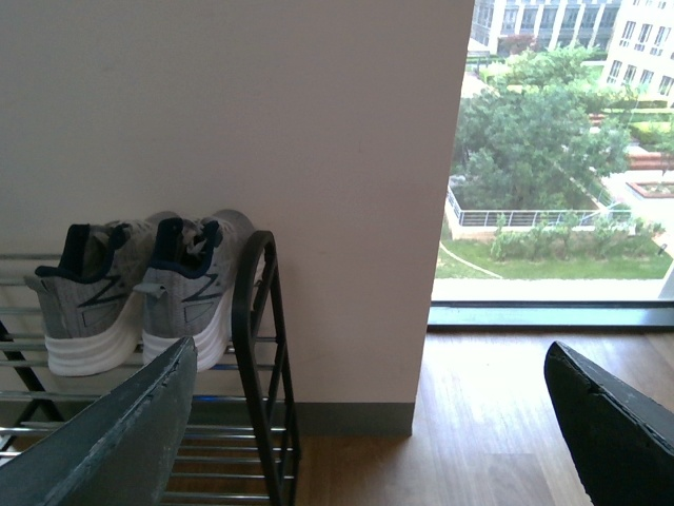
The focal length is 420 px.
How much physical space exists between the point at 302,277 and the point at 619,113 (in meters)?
0.791

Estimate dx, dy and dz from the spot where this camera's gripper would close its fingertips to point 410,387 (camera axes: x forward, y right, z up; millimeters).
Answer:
(717, 134, -230)

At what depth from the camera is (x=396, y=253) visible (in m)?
0.637

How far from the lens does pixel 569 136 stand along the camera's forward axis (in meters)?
0.932

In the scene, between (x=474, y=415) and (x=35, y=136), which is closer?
(x=35, y=136)

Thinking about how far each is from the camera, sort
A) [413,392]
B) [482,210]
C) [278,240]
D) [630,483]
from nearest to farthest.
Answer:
[630,483] < [278,240] < [413,392] < [482,210]

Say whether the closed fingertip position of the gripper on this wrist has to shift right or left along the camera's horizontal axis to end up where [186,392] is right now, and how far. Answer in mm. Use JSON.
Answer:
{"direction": "left", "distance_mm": 41}

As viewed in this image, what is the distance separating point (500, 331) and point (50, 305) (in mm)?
1100

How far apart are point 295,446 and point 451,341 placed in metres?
0.541

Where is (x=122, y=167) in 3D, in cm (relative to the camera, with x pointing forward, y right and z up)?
(56.6, -29.1, 12.3)

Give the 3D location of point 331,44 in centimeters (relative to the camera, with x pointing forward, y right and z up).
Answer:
(48.2, -0.7, 24.6)

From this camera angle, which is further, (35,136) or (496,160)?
(496,160)

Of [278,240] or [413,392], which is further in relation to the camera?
[413,392]

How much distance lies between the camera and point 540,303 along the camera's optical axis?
124.0 cm

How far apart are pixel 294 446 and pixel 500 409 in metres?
0.491

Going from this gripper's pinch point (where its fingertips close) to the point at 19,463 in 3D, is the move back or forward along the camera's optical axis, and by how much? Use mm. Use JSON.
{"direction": "back", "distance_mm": 39}

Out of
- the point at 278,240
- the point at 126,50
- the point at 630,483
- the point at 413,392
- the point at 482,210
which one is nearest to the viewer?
the point at 630,483

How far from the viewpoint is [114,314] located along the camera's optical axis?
0.431 m

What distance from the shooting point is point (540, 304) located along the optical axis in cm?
123.9

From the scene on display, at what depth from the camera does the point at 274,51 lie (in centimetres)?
48.7

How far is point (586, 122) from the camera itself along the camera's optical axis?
0.913 m

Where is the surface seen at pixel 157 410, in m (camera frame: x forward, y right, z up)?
(0.080, -0.035, -0.029)

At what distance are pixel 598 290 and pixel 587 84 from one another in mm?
627

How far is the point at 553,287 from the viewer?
3.941 ft

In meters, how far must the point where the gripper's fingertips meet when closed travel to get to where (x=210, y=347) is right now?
0.386

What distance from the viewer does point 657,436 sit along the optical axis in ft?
0.225

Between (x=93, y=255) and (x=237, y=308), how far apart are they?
16.9cm
